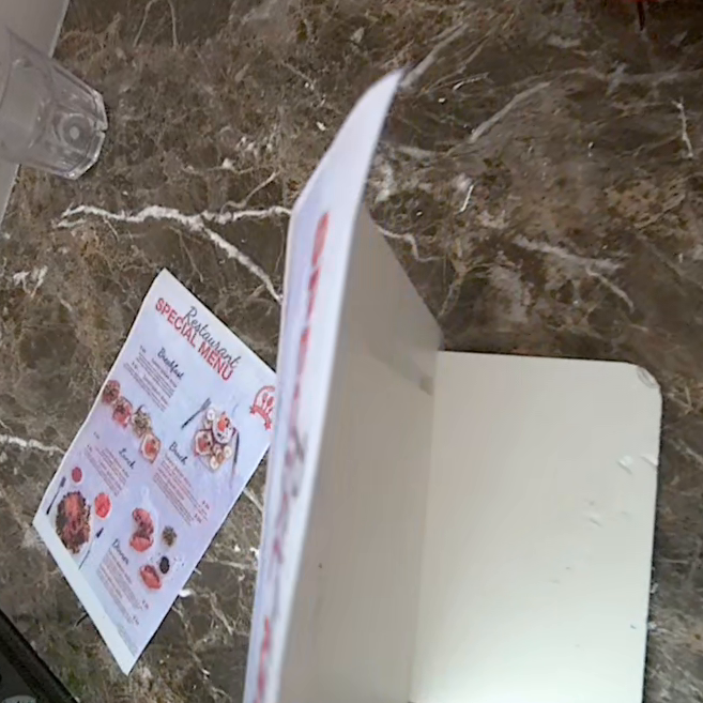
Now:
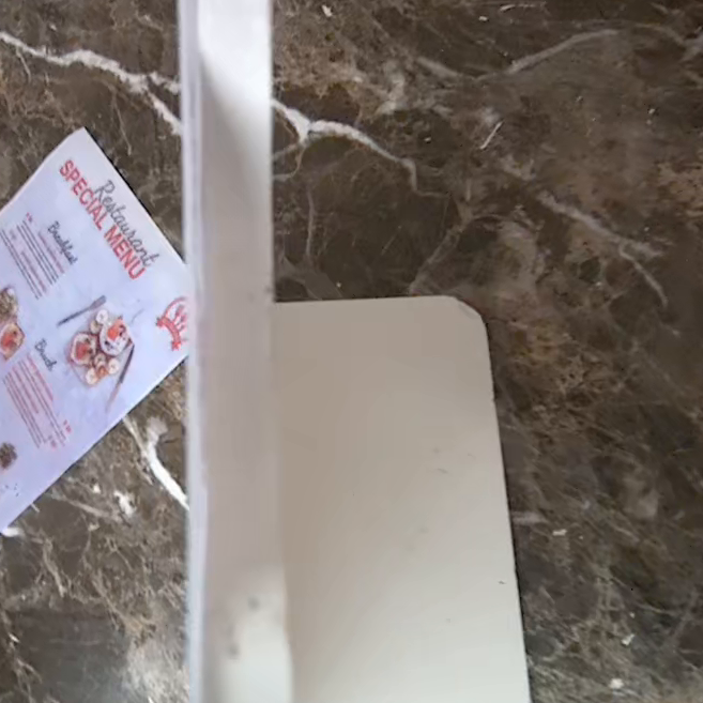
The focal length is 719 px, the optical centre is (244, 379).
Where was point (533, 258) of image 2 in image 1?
[520, 293]
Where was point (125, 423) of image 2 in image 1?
[246, 493]
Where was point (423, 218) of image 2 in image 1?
[429, 280]
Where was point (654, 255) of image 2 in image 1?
[615, 267]
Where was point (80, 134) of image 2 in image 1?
[164, 274]
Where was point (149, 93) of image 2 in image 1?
[205, 228]
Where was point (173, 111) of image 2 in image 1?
[226, 239]
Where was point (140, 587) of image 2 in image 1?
hidden
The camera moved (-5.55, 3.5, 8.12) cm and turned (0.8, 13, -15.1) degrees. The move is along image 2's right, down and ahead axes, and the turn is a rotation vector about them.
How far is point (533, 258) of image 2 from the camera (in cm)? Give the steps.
In image 1: (520, 293)
Lens distortion: small, but non-square pixels can throw off triangulation
Depth: about 27.5 cm
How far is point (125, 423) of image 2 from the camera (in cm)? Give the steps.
In image 1: (246, 493)
Lens distortion: small, but non-square pixels can throw off triangulation
Depth: about 32.6 cm
